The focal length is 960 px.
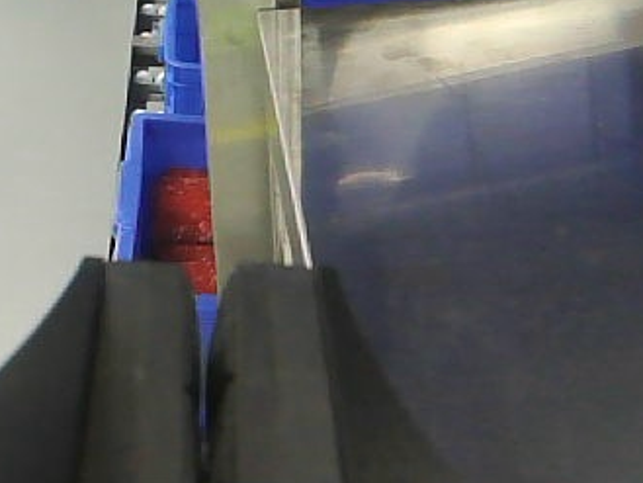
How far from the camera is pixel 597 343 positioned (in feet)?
1.105

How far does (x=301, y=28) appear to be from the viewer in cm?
55.6

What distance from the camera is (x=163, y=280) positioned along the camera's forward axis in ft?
0.356

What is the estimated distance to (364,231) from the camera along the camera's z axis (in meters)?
0.382

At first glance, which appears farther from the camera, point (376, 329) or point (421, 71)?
point (421, 71)

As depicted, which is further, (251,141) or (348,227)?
(251,141)

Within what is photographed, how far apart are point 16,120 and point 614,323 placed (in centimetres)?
182.7

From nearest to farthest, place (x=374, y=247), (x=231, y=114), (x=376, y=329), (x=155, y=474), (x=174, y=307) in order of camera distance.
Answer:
1. (x=155, y=474)
2. (x=174, y=307)
3. (x=376, y=329)
4. (x=374, y=247)
5. (x=231, y=114)

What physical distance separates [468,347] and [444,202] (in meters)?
0.093

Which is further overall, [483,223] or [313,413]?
[483,223]

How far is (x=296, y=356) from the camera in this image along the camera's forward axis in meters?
0.097

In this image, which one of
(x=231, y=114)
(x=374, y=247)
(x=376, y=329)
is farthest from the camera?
(x=231, y=114)

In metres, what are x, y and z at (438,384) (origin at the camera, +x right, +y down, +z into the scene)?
(0.035, 0.043, 0.313)

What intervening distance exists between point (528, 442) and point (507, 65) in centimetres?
27.1

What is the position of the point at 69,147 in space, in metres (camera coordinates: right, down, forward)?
(-0.500, -0.183, 1.901)

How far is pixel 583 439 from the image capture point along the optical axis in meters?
0.298

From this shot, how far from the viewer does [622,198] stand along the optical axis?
1.350 feet

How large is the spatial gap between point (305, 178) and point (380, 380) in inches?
12.35

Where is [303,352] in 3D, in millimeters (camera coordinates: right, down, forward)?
(-2, 11, 98)

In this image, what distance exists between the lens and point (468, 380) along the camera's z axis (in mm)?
314

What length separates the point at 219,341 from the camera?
3.96 inches

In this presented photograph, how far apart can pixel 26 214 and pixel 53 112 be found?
0.407 metres
